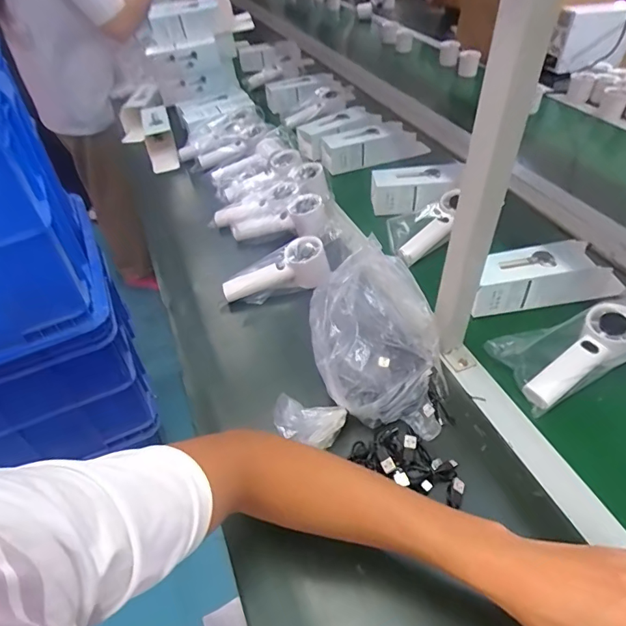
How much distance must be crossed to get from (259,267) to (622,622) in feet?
1.832

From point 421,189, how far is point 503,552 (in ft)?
2.098

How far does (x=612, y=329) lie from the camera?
1.778 feet

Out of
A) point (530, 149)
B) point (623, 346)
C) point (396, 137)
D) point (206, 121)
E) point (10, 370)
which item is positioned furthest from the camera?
point (530, 149)

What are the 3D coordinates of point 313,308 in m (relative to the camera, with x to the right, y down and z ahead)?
(0.001, -0.005, 0.548)

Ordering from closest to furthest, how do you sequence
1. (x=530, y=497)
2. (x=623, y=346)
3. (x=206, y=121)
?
1. (x=530, y=497)
2. (x=623, y=346)
3. (x=206, y=121)

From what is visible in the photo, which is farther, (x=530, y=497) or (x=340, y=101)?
(x=340, y=101)

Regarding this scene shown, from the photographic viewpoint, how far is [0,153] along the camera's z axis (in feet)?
1.761

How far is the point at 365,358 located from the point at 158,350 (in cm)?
144.5

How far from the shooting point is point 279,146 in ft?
3.108

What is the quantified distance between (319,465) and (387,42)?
177.4 centimetres

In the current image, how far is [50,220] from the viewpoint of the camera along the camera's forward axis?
65.1cm

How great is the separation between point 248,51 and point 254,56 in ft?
0.200

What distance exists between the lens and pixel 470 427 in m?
0.504

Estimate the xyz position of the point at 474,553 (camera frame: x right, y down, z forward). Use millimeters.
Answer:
(108, 162, 310)

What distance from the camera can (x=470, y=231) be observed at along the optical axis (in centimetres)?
45.9

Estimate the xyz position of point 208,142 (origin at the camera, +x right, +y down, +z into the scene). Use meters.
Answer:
(-0.246, -0.400, 1.084)

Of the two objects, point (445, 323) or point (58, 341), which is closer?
point (445, 323)

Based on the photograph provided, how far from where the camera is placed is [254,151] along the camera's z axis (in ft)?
3.214

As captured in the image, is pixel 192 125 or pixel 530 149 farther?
pixel 530 149

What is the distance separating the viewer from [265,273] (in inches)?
26.97

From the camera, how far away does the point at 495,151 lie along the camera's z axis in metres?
0.391

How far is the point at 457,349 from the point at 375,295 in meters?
0.132
